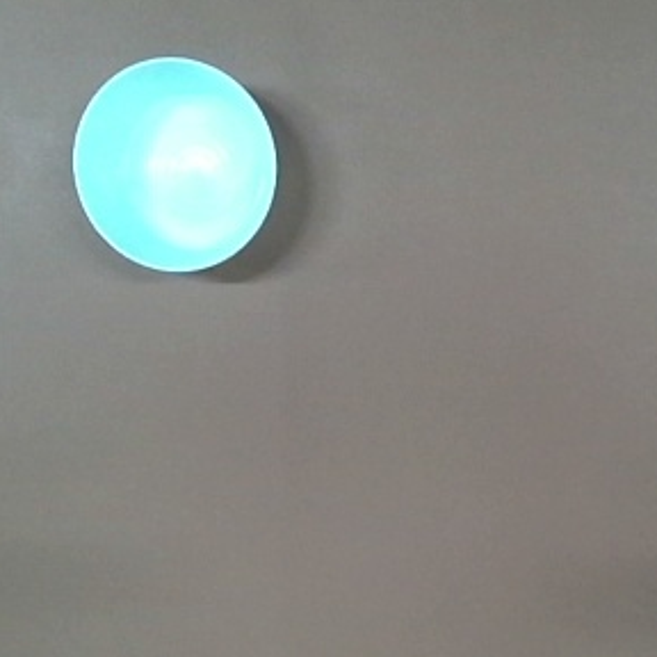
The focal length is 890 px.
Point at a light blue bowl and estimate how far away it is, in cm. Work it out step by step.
Location: (179, 163)
Edge pixels: (174, 58), (174, 272)
Size in pixels = 272 - 58 = 214 px
Real size ~ 12.3 cm
Depth = focal length * real size / size in pixels = 890 * 12.3 / 214 = 51.2 cm
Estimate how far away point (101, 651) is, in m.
0.616
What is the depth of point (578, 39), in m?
0.524
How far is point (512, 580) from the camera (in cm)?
58.9
